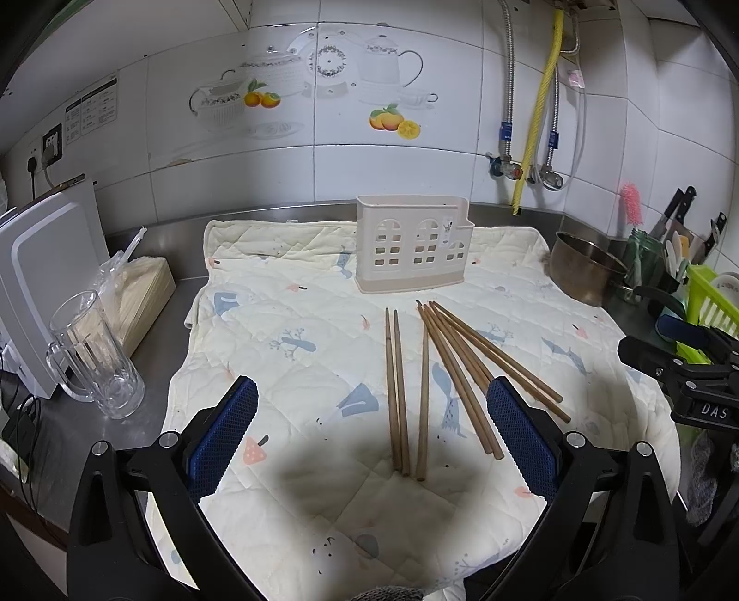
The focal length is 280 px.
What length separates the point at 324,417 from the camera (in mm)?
258

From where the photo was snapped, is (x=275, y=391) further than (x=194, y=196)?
No

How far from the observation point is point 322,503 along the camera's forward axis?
18.2cm

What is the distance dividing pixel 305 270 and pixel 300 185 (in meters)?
0.160

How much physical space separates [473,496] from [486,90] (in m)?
0.666

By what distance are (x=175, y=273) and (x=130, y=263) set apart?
113mm

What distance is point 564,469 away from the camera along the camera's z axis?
5.4 cm

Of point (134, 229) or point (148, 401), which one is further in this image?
point (134, 229)

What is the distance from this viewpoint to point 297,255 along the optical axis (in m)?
0.503

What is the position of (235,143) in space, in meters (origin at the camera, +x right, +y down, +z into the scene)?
(-0.243, -0.276, 0.410)

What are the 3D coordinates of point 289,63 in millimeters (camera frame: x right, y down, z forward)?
(-143, -407, 351)

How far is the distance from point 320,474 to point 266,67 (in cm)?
58.1

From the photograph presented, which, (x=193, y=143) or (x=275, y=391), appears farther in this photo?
(x=193, y=143)

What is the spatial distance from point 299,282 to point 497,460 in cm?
38.8

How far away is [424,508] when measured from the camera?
0.181 meters

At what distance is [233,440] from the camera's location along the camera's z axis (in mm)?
81

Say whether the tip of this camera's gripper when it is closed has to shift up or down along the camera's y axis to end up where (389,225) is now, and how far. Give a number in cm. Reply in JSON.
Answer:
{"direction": "up", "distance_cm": 13.8}

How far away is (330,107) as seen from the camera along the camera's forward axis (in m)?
0.417

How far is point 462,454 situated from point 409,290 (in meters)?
0.287

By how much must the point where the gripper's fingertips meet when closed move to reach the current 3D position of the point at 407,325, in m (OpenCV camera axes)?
(0.048, 0.002, 0.257)

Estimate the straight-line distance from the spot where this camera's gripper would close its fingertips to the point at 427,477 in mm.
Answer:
147

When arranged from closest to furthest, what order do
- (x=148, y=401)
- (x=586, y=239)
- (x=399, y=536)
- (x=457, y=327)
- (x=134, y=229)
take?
(x=399, y=536) → (x=148, y=401) → (x=457, y=327) → (x=134, y=229) → (x=586, y=239)

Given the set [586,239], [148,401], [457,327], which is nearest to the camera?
[148,401]

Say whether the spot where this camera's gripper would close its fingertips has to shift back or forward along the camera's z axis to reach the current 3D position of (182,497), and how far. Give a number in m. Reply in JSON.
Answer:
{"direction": "back", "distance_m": 0.089}

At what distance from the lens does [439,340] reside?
35.1 cm

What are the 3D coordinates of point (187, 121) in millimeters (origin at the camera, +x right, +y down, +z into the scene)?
(-333, -318, 357)

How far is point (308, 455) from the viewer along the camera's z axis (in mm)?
220
